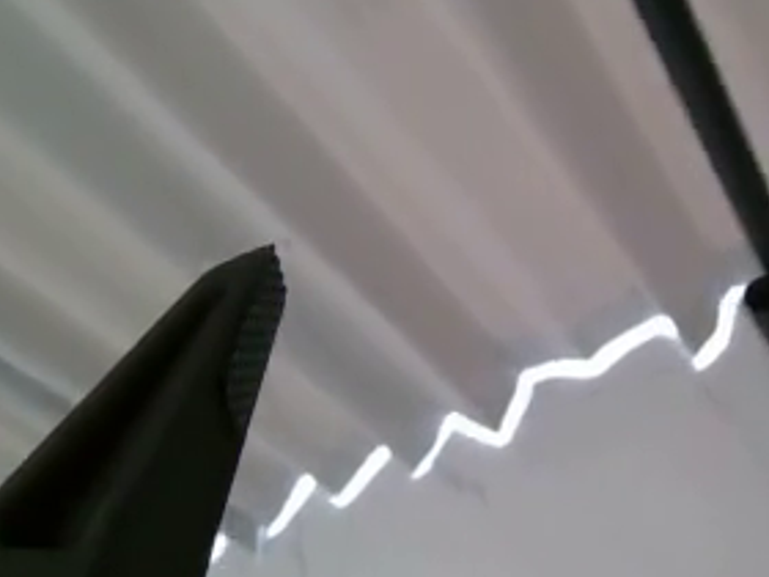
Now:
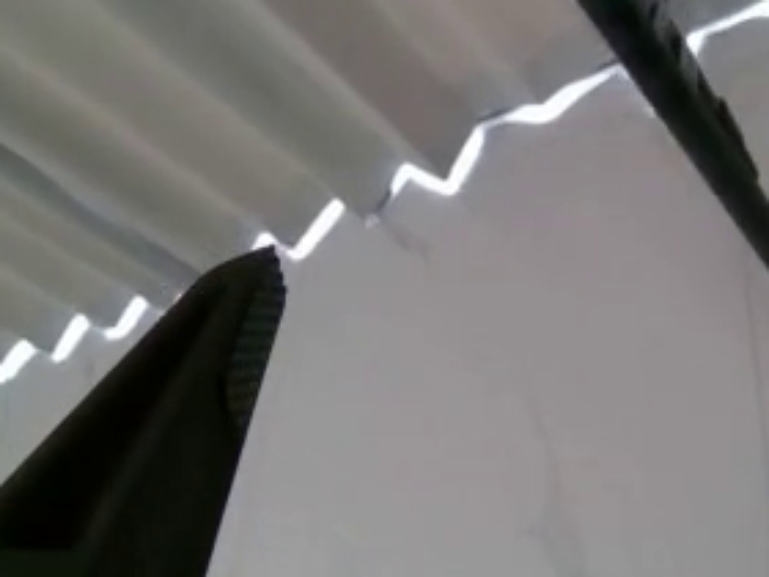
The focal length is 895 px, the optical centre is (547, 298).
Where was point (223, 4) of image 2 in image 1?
[308, 275]
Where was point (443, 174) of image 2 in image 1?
[493, 425]
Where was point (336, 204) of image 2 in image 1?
[383, 451]
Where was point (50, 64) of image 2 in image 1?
[136, 328]
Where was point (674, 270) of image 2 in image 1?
[739, 525]
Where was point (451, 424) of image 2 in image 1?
out of view
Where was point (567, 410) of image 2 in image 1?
out of view
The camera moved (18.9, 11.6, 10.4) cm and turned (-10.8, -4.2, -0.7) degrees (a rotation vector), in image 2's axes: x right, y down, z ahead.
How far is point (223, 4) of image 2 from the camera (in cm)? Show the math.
In image 1: (308, 275)
Lens distortion: small
Without the rotation = (308, 275) rotated by (10.8, 4.2, 0.7) degrees = (374, 103)
Disparity in x = 374 − 223 = 151 px
Pixels from centre = 374 − 547 = -173 px
Depth = (focal length × move right − pixels from centre × move ahead) / disparity = (895 × 18.9 − (-173) × 10.4) / 151 = (16915.5 − (-1799.2)) / 151 = 18714.7 / 151 = 123.9 cm
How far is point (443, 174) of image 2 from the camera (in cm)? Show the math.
In image 1: (493, 425)
Lens distortion: small
Without the rotation = (493, 425) rotated by (10.8, 4.2, 0.7) degrees = (559, 255)
Disparity in x = 559 − 443 = 116 px
Pixels from centre = 559 − 547 = 12 px
Depth = (focal length × move right − pixels from centre × move ahead) / disparity = (895 × 18.9 − 12 × 10.4) / 116 = (16915.5 − 124.8) / 116 = 16790.7 / 116 = 144.7 cm
